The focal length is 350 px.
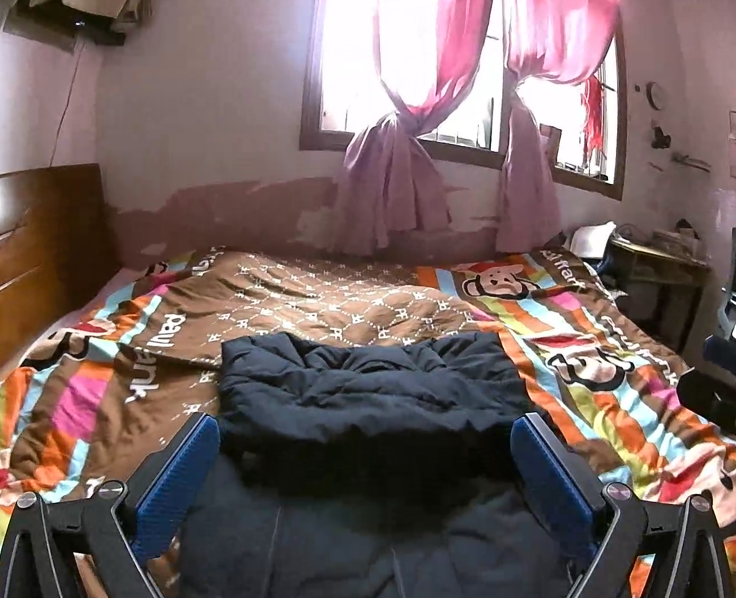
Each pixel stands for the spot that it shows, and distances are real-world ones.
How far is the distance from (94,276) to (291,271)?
0.77m

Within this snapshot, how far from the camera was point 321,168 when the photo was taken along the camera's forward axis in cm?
125.7

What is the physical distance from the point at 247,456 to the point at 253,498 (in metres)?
0.06

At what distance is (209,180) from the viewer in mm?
1184

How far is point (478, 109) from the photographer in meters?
1.34

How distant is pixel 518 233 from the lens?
1413 mm

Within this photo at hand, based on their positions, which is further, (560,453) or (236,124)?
(236,124)

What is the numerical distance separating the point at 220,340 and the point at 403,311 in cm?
40.6

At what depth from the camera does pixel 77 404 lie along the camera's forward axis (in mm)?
431

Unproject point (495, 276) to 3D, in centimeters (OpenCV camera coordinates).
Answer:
(48.8, -8.9, 127.2)

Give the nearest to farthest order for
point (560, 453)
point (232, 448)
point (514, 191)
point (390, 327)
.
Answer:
1. point (560, 453)
2. point (232, 448)
3. point (390, 327)
4. point (514, 191)

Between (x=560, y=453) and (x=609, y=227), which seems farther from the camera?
(x=609, y=227)

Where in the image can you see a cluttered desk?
(659,263)

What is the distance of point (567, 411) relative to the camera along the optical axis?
0.52 meters

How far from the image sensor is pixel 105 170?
1.04 metres

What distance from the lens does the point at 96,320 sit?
2.335 ft

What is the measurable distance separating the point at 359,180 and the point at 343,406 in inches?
38.95

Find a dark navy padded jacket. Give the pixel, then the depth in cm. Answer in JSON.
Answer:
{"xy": [371, 397], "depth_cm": 43.0}

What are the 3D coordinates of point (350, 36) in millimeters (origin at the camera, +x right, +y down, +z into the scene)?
(-64, -1030, 1071)
